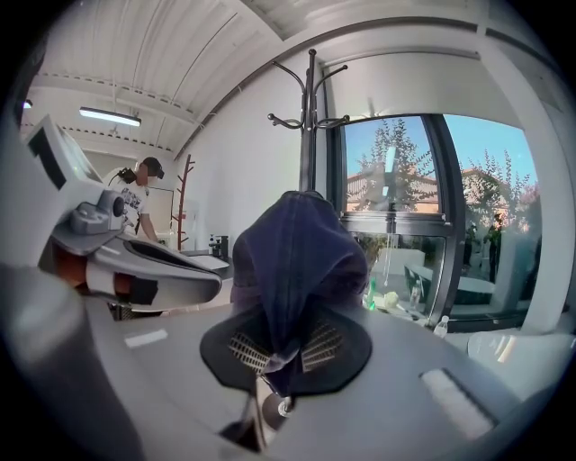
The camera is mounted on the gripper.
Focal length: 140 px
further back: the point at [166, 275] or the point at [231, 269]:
point at [231, 269]
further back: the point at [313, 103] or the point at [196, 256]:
point at [196, 256]
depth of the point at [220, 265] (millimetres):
818
